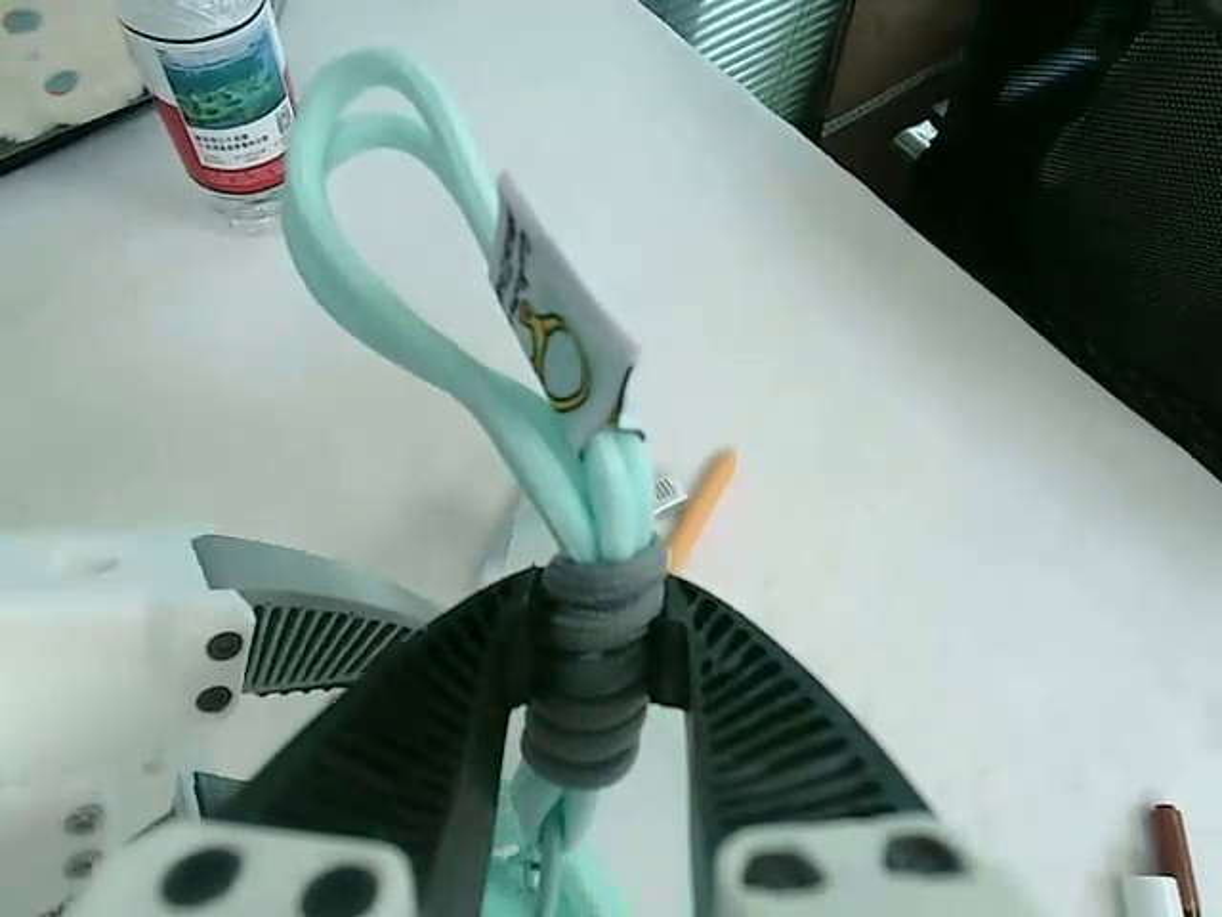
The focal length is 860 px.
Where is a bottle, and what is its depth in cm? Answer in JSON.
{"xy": [209, 96], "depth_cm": 37.7}
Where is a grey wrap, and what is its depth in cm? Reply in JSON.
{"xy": [592, 669], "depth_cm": 12.7}
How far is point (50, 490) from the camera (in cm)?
38.1
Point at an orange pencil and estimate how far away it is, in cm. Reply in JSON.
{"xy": [701, 503], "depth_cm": 42.4}
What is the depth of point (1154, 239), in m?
0.54
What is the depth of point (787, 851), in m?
0.08
